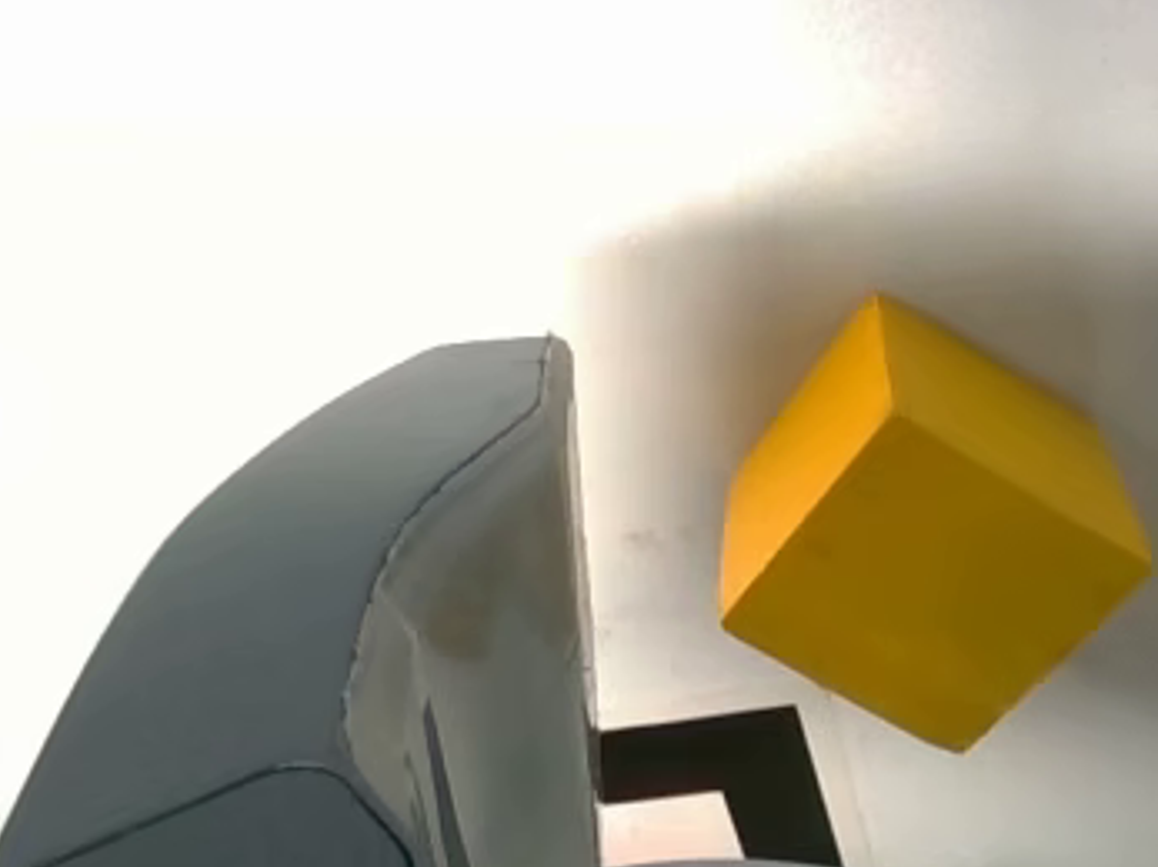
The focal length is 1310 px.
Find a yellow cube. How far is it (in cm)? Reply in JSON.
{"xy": [932, 518], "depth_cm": 16.4}
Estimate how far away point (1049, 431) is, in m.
0.181
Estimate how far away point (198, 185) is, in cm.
20.0
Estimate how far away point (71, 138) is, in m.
0.200
